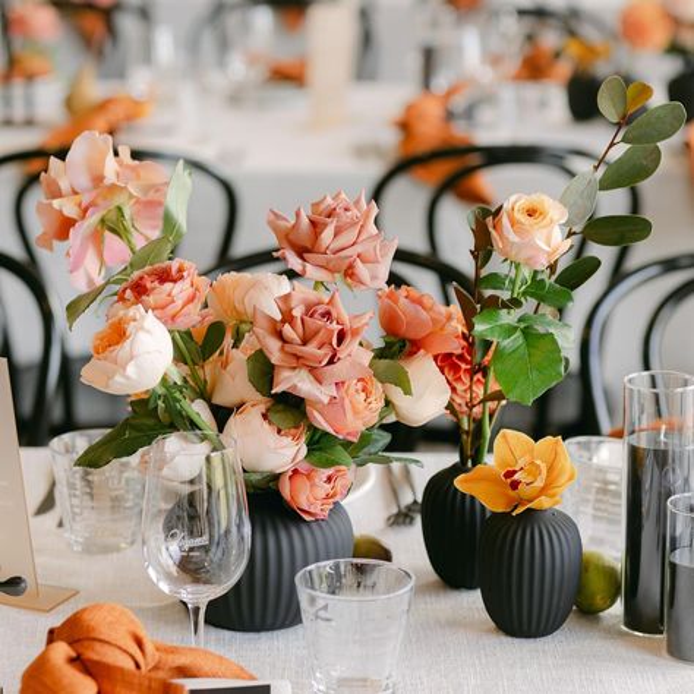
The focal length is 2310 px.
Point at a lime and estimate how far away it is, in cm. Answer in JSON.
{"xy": [598, 583], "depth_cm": 190.9}
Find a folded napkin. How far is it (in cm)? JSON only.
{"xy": [439, 136], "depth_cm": 384.1}
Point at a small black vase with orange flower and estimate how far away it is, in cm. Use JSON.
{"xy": [526, 535], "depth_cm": 185.3}
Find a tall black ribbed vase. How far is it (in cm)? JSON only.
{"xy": [278, 564], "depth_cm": 187.3}
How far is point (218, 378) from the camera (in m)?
1.861
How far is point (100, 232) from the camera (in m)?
1.889
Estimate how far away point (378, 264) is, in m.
1.785
